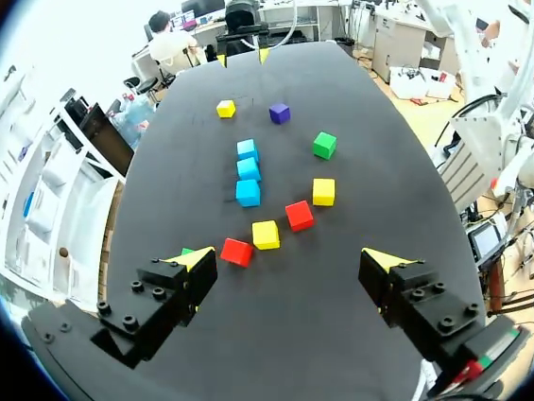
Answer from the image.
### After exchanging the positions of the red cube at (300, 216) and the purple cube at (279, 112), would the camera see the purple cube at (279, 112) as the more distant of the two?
no

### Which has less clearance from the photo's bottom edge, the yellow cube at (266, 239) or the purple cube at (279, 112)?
the yellow cube

